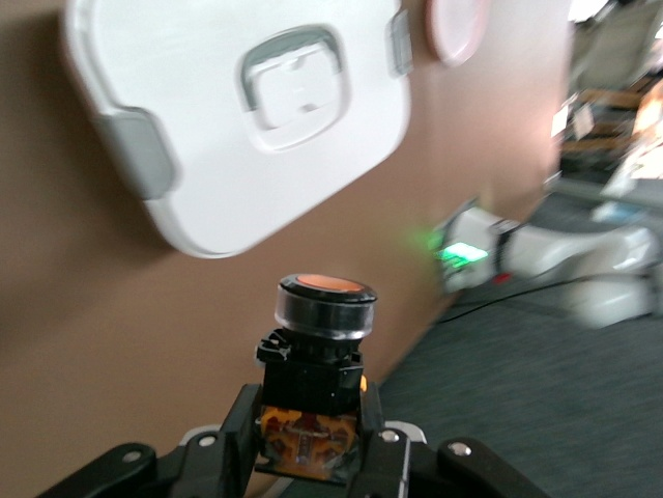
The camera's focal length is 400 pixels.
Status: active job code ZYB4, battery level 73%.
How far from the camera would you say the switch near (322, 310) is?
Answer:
13.7cm
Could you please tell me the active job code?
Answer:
The active job code is ZYB4.
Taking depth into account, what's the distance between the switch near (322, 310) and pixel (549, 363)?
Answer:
101.6cm
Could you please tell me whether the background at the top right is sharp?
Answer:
No, that part of the background looks blurry, with some overly bright patches.
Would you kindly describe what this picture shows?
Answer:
A gripper holds a black, button-like part with an orange top near a brown surface with a white container on it, while a white robot arm with a green light is visible to the right.
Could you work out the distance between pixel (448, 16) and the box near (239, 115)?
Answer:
59.9cm
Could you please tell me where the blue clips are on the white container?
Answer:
The clips on the white container are actually grey, and they are on its sides.
